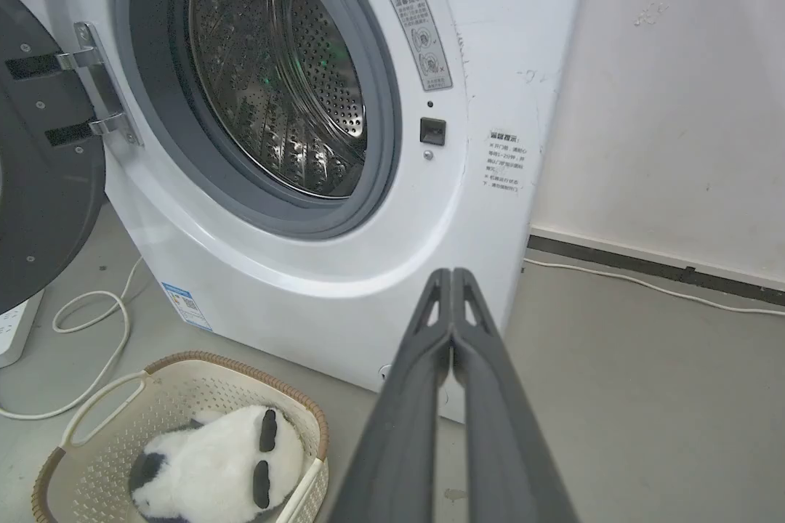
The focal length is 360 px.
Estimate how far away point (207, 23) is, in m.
0.43
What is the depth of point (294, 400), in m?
0.46
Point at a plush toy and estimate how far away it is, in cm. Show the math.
Location: (212, 465)
Edge pixels: (134, 463), (303, 463)
Size in pixels = 303 − 134 = 169 px
Physical size ≈ 21.4 cm
Distance = focal length × physical size ÷ size in pixels = 360 × 21.4 ÷ 169 = 45.6 cm
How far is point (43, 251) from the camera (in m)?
0.42
